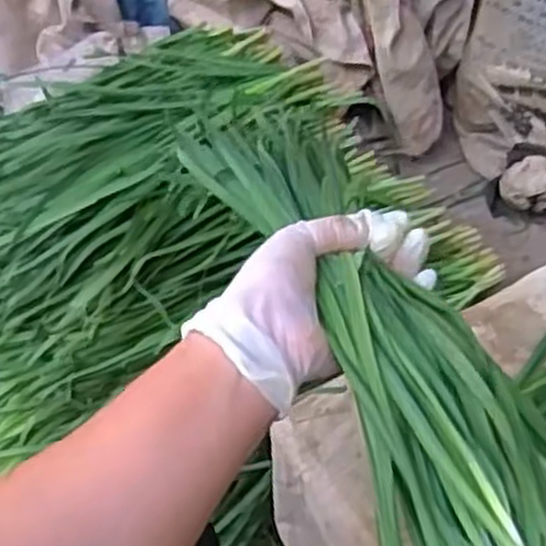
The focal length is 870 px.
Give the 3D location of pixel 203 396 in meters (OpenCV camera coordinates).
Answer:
(-0.033, 0.058, 0.407)

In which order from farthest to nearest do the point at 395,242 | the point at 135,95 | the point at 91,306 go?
the point at 135,95 → the point at 91,306 → the point at 395,242

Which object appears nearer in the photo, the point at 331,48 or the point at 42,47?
the point at 331,48

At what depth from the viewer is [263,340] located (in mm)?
427

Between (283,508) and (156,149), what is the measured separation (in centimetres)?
42.5

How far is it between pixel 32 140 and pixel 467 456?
0.815 meters

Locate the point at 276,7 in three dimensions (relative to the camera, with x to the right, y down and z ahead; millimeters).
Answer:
(5, -345, 1160)

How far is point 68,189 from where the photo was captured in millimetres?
963

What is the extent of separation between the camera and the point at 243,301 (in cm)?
43.4

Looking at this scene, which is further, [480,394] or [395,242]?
[395,242]

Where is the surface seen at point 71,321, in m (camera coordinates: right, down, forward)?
(-0.196, 0.048, 0.844)

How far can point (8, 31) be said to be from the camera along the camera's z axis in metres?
1.405

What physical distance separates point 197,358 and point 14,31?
3.738 ft

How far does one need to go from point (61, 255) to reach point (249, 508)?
321 mm

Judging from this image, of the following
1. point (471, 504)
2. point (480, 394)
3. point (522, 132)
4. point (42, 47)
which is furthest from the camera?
point (42, 47)

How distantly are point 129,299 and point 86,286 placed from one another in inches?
1.91

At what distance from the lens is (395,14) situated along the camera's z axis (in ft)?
3.687

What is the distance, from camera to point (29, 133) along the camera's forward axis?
105.1cm

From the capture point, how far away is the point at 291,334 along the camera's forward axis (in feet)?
1.427

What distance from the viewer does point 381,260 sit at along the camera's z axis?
473 mm

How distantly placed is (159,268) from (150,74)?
0.310 metres

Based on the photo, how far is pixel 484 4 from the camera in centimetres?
127.0

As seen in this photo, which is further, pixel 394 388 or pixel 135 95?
pixel 135 95
